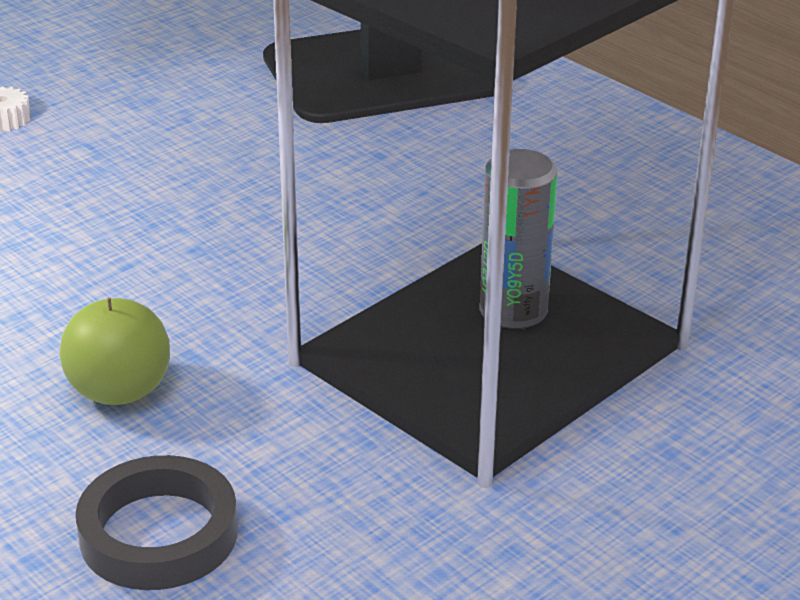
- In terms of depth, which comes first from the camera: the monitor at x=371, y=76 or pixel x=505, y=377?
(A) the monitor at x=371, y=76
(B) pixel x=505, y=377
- B
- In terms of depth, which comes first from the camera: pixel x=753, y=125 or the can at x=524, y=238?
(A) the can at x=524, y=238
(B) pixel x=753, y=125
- A
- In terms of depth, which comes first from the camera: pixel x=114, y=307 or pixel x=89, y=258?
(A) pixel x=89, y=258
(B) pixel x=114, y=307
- B
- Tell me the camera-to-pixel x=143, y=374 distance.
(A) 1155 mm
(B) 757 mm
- A
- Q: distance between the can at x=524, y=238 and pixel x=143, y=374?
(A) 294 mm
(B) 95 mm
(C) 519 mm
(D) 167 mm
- A
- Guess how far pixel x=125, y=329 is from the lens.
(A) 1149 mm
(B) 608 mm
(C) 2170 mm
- A
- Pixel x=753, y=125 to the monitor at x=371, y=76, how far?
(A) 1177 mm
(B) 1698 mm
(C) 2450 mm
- B
